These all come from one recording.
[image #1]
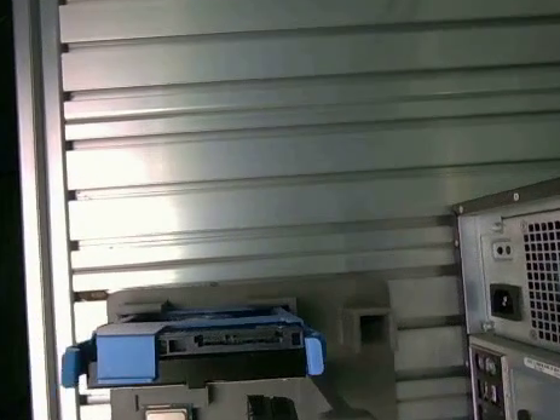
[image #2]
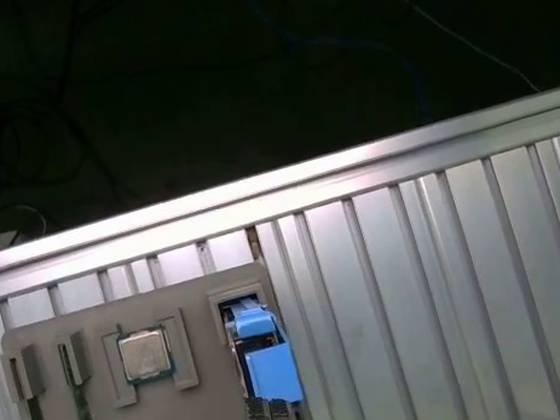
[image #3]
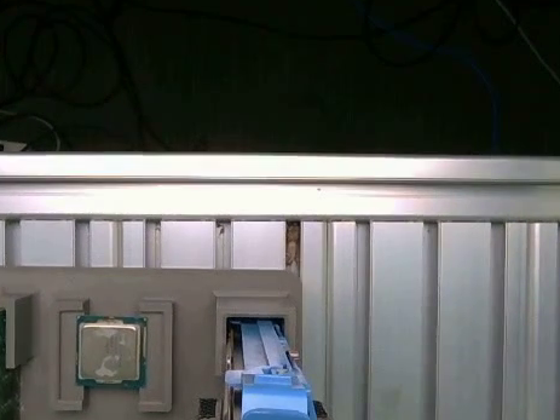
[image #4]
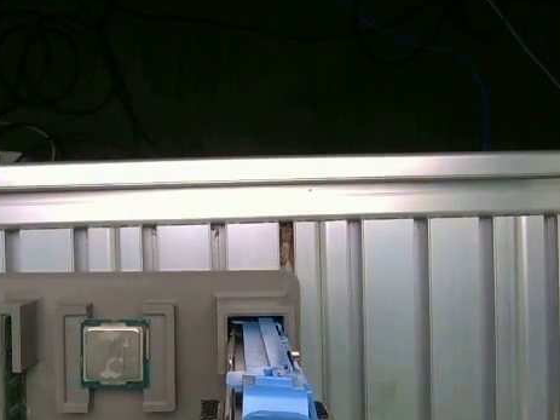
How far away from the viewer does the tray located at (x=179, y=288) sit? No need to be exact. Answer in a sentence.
The tray located at (x=179, y=288) sits 264 millimeters from the camera.
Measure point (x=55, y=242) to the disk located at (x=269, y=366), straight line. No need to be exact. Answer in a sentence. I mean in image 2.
Point (x=55, y=242) and the disk located at (x=269, y=366) are 225 millimeters apart.
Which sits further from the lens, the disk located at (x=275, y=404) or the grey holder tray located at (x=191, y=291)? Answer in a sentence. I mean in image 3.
Seen from the camera, of the grey holder tray located at (x=191, y=291) and the disk located at (x=275, y=404) the further one is the grey holder tray.
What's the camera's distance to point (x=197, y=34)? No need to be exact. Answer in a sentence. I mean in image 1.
The distance from the camera to point (x=197, y=34) is 387 millimeters.
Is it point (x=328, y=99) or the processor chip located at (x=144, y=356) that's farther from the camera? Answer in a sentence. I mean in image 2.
Of point (x=328, y=99) and the processor chip located at (x=144, y=356), the camera is farther from point (x=328, y=99).
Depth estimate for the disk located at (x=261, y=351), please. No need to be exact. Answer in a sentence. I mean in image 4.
Measured from the camera, the disk located at (x=261, y=351) is 185 millimeters away.
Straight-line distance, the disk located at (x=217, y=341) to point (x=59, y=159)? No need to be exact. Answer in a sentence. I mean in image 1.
A straight line from the disk located at (x=217, y=341) to point (x=59, y=159) would be 231 millimeters long.
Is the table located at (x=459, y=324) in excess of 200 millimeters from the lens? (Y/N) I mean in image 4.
Y.
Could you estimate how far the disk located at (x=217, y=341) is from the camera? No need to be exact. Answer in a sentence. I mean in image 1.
From where the picture was taken, the disk located at (x=217, y=341) is about 215 millimeters away.
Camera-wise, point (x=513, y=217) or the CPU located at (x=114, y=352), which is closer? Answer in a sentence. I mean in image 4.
Between point (x=513, y=217) and the CPU located at (x=114, y=352), the one more in the foreground is the CPU located at (x=114, y=352).
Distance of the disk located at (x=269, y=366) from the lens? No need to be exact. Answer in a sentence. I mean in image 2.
The distance between the lens and the disk located at (x=269, y=366) is 210 millimeters.
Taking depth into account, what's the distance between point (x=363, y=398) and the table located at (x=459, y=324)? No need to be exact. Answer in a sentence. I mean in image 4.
The segment joining point (x=363, y=398) and the table located at (x=459, y=324) has a length of 73 millimeters.
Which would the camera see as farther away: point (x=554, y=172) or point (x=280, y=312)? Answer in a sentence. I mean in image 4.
As for point (x=554, y=172) and point (x=280, y=312), the farther away is point (x=554, y=172).
